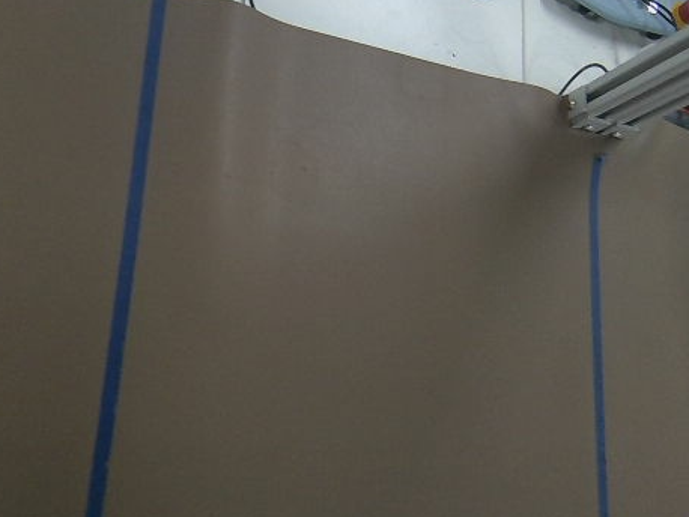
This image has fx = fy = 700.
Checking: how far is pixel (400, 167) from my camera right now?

56.2 centimetres

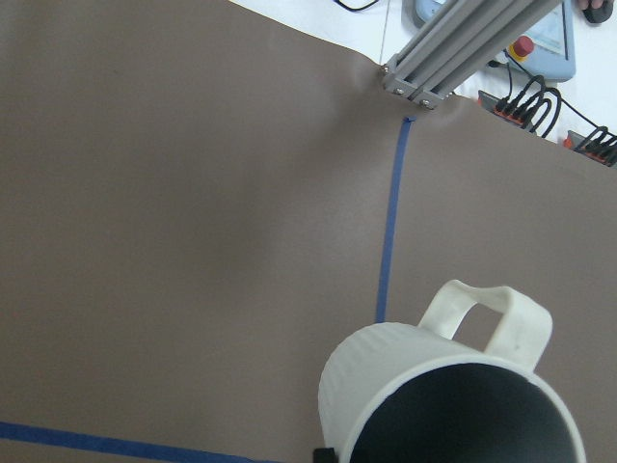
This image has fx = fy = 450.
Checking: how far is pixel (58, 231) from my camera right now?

33.8 centimetres

